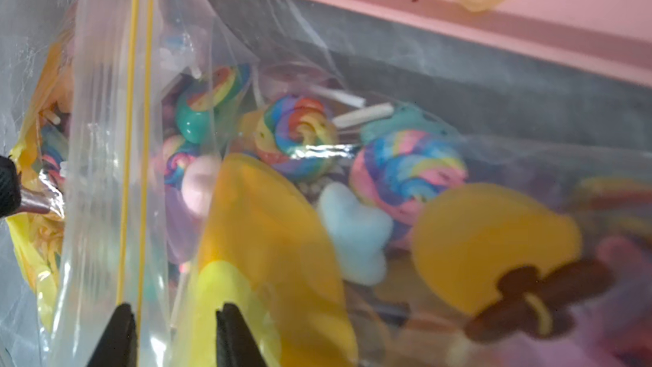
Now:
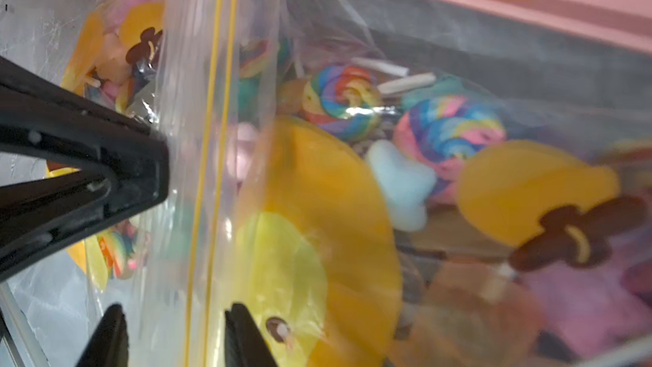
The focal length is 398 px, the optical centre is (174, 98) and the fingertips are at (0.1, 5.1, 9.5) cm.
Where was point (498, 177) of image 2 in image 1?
[456, 227]
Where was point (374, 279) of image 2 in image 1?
[328, 341]
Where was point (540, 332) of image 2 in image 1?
out of view
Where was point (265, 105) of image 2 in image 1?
[216, 143]
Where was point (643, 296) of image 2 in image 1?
[626, 360]
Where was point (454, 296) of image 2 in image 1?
[415, 364]
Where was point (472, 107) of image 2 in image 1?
[430, 144]
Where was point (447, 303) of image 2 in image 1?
out of view
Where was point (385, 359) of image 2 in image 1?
out of view
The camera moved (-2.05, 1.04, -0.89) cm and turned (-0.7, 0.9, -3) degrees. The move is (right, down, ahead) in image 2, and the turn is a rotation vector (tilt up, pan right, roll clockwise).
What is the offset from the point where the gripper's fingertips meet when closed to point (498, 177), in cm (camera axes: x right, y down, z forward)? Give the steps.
Same point in image 1: (456, 227)
Lens distortion: small
Corrected for the turn = (456, 227) rotated by (0.7, -0.9, 3) degrees = (439, 234)
Disparity in x = 439 - 498 = -59 px
Pixels from centre = 439 - 174 = 265 px
Depth = (focal length * move right - pixels from centre * move ahead) / disparity = (398 * (-2.05) - 265 * (-0.89)) / (-59) = (-815.9 - (-235.85)) / (-59) = -580.05 / (-59) = 9.8 cm
Right of the camera ~ 8.0 cm
Down from the camera ~ 1.8 cm
Offset = (right, down, depth) - fingertips = (8.0, 1.8, 9.8) - (0.1, 5.1, 9.5) = (7.9, -3.3, 0.3) cm
Between the fingers? no
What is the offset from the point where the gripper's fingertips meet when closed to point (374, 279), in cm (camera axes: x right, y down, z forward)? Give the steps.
Same point in image 1: (328, 341)
Lens distortion: small
Corrected for the turn = (328, 341) rotated by (0.7, -0.9, 3) degrees = (307, 340)
Disparity in x = 307 - 374 = -67 px
Pixels from centre = 307 - 174 = 133 px
Depth = (focal length * move right - pixels from centre * move ahead) / disparity = (398 * (-2.05) - 133 * (-0.89)) / (-67) = (-815.9 - (-118.37)) / (-67) = -697.53 / (-67) = 10.4 cm
Right of the camera ~ 5.2 cm
Down from the camera ~ 4.4 cm
Offset = (right, down, depth) - fingertips = (5.2, 4.4, 10.4) - (0.1, 5.1, 9.5) = (5.1, -0.7, 0.9) cm
Between the fingers? no
